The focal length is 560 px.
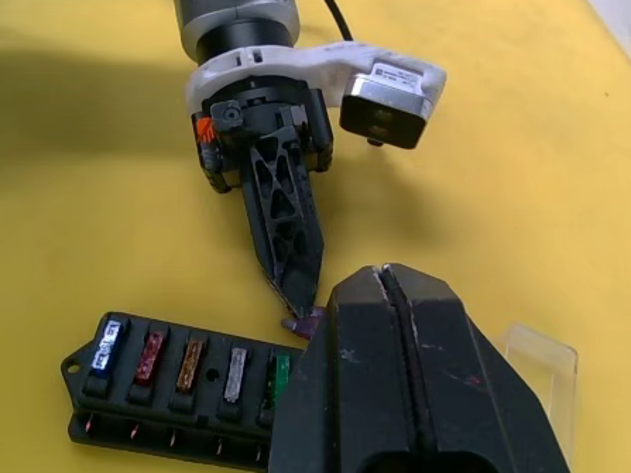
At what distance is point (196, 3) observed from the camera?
0.800 feet

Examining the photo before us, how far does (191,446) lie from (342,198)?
140 millimetres

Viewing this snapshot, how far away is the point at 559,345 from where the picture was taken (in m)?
0.27

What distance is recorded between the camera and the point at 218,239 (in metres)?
0.25

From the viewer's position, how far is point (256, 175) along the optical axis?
9.02 inches

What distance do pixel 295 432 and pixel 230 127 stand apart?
0.18 meters

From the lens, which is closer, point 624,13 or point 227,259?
point 227,259

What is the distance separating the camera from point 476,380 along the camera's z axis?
0.212 feet

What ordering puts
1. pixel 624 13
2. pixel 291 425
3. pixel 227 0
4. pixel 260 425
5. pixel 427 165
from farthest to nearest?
pixel 624 13, pixel 427 165, pixel 227 0, pixel 260 425, pixel 291 425

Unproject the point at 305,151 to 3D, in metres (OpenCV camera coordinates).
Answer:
(-0.004, -0.037, 0.240)

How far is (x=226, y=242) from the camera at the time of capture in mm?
252

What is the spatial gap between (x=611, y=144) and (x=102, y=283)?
0.34 metres

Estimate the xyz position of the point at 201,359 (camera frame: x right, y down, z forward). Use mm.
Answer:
(-41, 44, 200)

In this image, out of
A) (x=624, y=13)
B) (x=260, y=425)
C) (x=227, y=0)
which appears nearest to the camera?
(x=260, y=425)

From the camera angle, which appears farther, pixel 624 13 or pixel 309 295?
pixel 624 13

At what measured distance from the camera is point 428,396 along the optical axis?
63 mm

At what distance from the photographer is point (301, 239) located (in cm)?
23.4

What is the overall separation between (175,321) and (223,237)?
45 mm

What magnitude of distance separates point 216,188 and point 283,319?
67 millimetres

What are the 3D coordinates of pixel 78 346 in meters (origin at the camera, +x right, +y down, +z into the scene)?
(-0.090, 0.042, 0.213)

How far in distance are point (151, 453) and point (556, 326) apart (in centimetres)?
19.9

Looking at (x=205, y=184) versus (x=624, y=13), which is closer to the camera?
(x=205, y=184)

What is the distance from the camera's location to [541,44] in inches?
16.61
